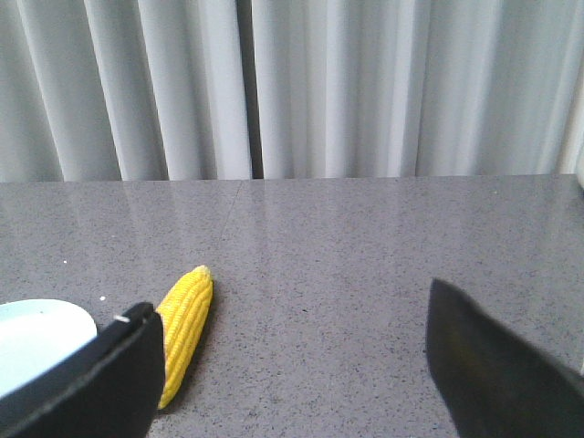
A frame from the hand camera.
left or right to line up w/ the plate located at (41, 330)? Tell me briefly.
=> The plate is positioned to the gripper's left.
left or right to line up w/ the corn? Tell me briefly.
=> The corn is positioned to the gripper's left.
what's the forward distance to the plate from the fingertips along the approach axis
Measure in cm. No need to be exact. Answer in a sentence.
=> Moving straight along its axis, the tool tip reaches the level of the plate after 29 cm.
After a 10 cm push forward along its pointing axis, is the end effector still shy of the corn?
=> yes
